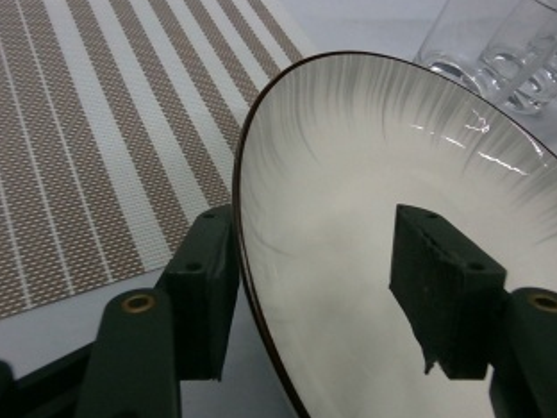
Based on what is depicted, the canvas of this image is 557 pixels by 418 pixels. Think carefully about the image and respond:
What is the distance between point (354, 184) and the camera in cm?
18.1

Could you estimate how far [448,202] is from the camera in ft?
0.653

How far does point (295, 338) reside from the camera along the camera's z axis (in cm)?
12.3

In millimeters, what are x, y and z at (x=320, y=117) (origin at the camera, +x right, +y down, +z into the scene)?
(19, -41, 171)

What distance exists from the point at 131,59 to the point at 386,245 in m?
0.161

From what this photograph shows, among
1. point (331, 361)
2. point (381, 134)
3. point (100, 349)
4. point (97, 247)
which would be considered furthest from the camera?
point (381, 134)

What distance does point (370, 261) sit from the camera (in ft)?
0.551

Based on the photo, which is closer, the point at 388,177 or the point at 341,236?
the point at 341,236

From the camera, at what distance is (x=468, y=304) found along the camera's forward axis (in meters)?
0.070

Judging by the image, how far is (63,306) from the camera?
131mm

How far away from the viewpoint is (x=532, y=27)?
0.640 ft

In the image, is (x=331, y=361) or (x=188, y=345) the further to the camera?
(x=331, y=361)

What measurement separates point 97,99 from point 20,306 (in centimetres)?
10.1

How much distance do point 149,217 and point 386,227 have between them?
105 mm

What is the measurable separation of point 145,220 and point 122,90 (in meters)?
0.076

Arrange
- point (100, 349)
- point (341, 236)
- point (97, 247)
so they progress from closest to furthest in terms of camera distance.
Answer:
point (100, 349)
point (97, 247)
point (341, 236)

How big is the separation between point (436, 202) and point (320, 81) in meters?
0.087

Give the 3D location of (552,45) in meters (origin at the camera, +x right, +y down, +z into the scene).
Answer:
(0.148, -0.088, 0.205)

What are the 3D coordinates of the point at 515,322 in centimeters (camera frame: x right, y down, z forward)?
(3.9, 1.9, 6.2)

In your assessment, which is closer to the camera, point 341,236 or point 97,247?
point 97,247

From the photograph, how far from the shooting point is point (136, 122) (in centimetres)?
18.2

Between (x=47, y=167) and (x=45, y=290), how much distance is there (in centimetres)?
5.3

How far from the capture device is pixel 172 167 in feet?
0.572
